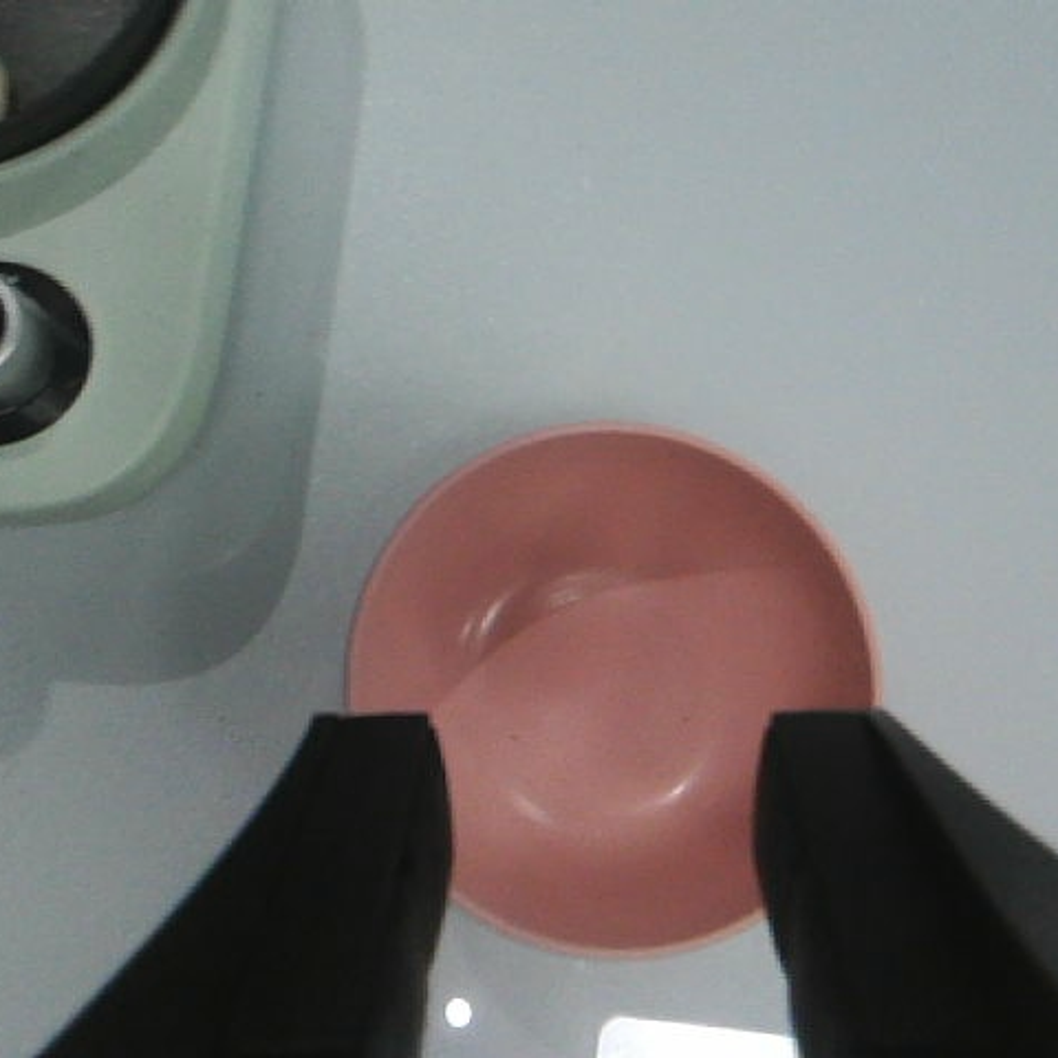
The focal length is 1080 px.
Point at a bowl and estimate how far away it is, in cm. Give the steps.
Pixel: (600, 607)
Edges: (472, 912), (724, 451)
Size in pixels = sqrt((724 - 472)**2 + (912 - 451)**2) = 525 px
Real size ~ 13.9 cm
Depth = focal length * real size / size in pixels = 1080 * 13.9 / 525 = 28.6 cm
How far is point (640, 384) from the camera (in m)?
0.355
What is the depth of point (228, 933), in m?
0.078
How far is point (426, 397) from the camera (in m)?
0.350
